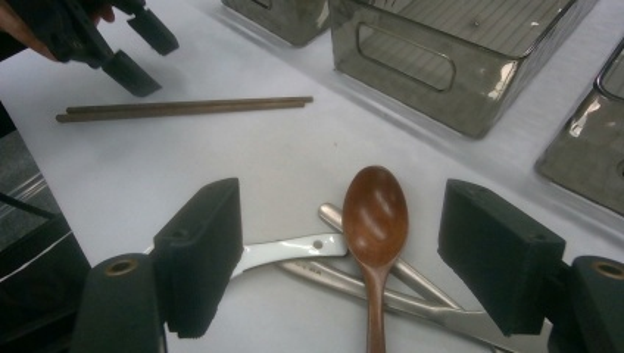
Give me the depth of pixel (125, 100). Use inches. About 12.8 in from the camera.
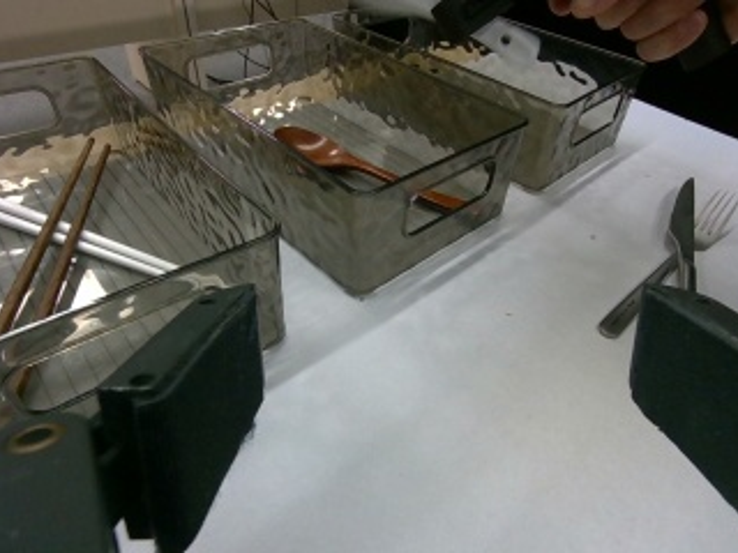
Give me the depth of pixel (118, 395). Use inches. About 2.6 in from the camera.
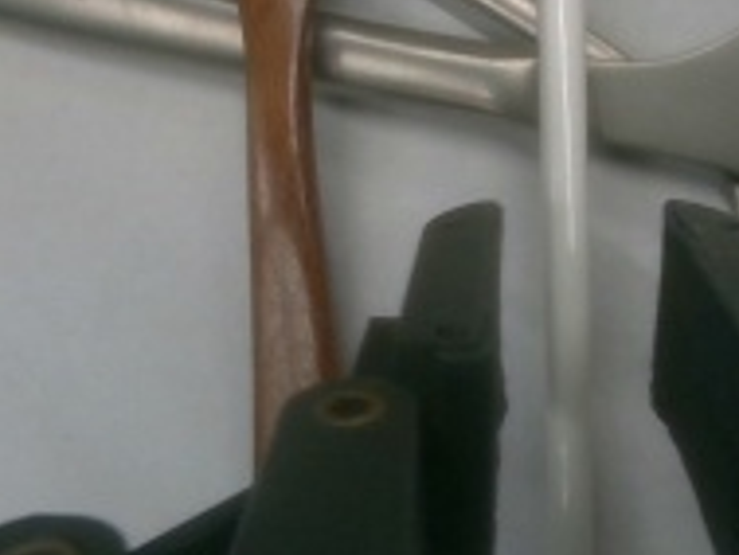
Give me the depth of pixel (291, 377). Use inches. About 4.9 in from the camera.
